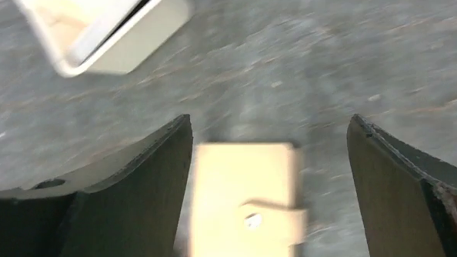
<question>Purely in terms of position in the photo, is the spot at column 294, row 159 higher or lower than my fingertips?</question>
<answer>Lower.</answer>
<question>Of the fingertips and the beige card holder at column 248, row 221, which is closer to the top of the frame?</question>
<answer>The fingertips.</answer>
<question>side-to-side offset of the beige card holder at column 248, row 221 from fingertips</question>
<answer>Left: 0.015m.</answer>
